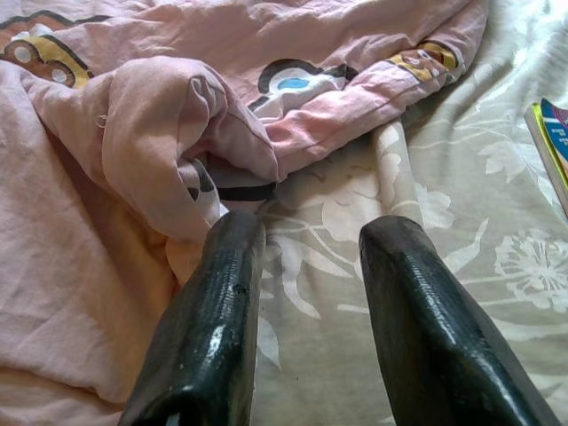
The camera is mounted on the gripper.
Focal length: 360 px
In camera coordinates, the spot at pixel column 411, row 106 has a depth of 33.3 centimetres.
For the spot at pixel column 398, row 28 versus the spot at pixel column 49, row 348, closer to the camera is the spot at pixel column 49, row 348.
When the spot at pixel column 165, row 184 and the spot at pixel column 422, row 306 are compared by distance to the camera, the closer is the spot at pixel column 422, row 306.
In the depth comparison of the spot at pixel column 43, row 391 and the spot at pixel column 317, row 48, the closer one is the spot at pixel column 43, row 391.
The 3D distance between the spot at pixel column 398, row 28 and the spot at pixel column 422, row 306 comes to 33.7 centimetres.
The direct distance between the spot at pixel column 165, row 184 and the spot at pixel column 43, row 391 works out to 10.5 centimetres.
